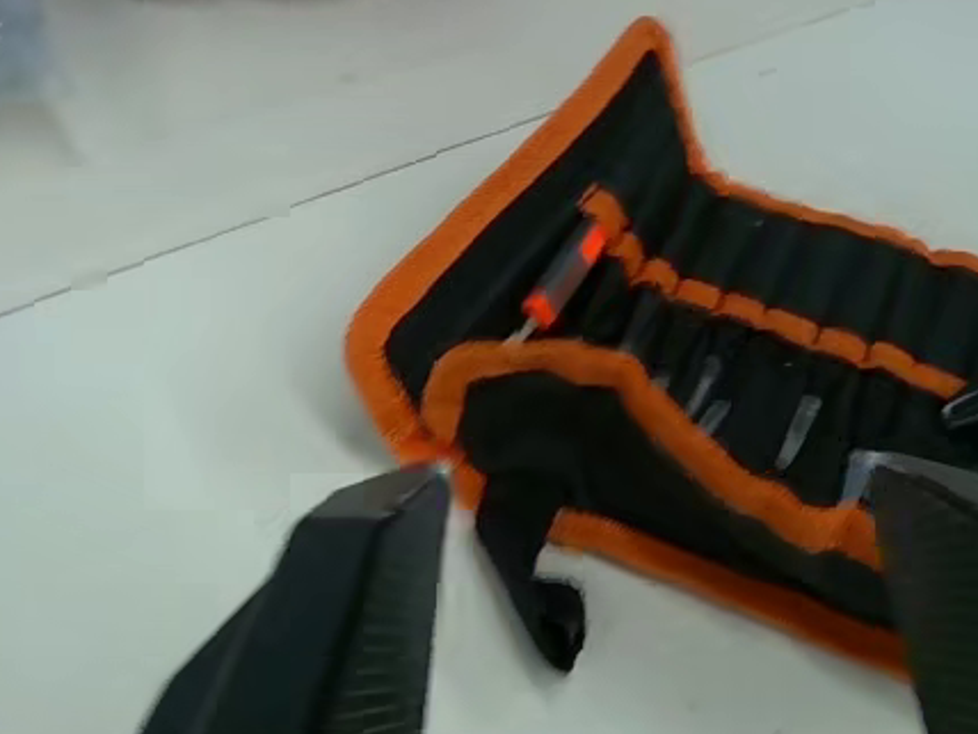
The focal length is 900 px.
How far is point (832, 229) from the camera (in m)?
0.306
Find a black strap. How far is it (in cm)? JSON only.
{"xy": [519, 508], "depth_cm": 22.1}
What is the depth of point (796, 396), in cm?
25.5
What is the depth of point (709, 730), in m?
0.200
